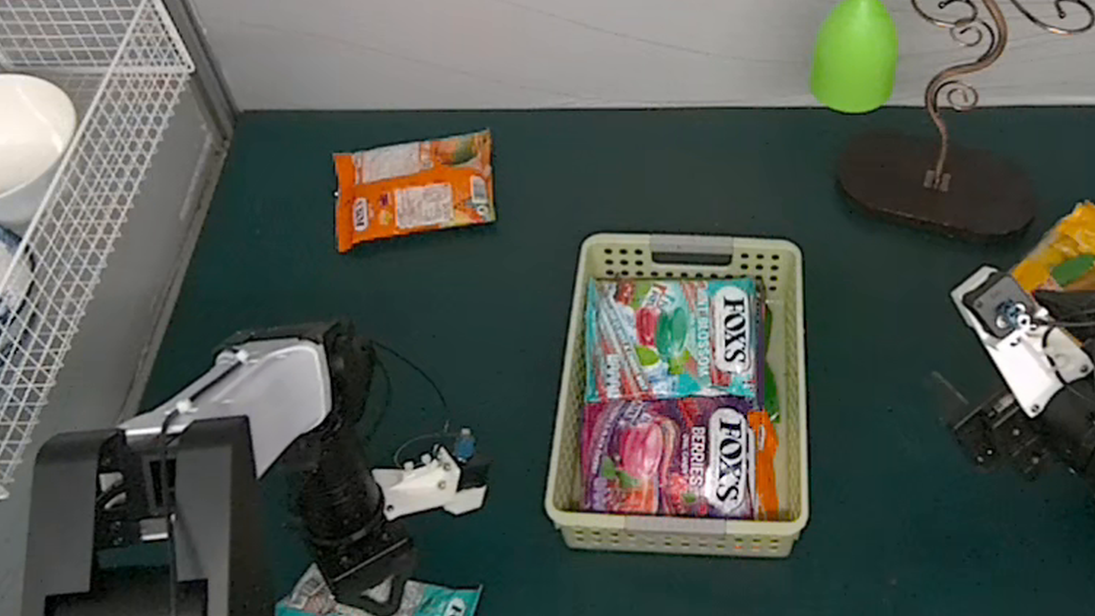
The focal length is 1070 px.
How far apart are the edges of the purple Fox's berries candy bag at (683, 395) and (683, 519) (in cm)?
10.8
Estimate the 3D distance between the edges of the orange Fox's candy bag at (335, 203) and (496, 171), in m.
0.17
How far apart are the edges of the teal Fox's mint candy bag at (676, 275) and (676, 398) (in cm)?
12.0
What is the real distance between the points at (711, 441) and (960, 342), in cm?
30.5
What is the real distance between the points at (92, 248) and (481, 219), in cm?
47.2
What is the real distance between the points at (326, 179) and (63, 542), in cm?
72.8
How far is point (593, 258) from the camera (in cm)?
102.4
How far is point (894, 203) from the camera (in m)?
1.14
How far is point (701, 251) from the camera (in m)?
1.02
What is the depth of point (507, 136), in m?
1.21
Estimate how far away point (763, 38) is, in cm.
118.1
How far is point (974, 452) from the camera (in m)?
0.71
